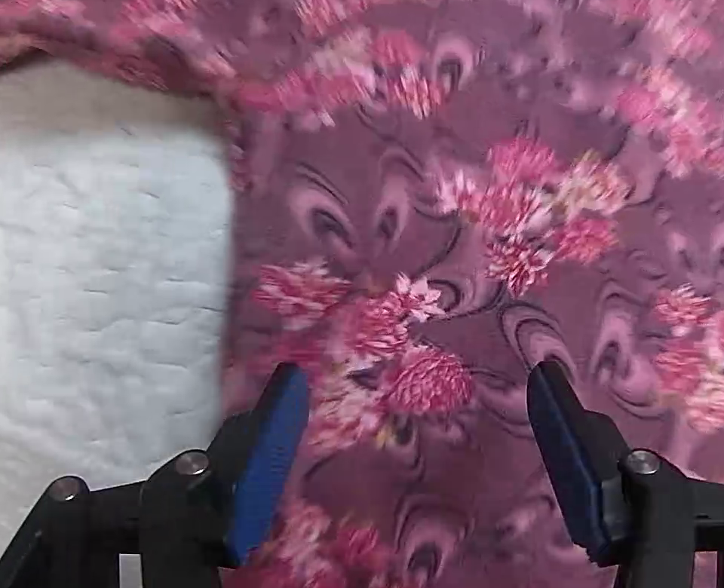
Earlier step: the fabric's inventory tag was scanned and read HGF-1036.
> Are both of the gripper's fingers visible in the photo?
Yes, both gripper fingers can be seen.
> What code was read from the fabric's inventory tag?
The inventory tag read HGF-1036.
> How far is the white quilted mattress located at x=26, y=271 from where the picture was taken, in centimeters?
13.7 cm.
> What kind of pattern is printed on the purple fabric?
Pink flowers and dark swirls
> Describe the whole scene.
A purple fabric with pink flowers and swirling shapes is spread over a white, quilted-looking surface, which shows on the left. Two black gripper fingers with blue inner pads reach in from the bottom, apart from each other.
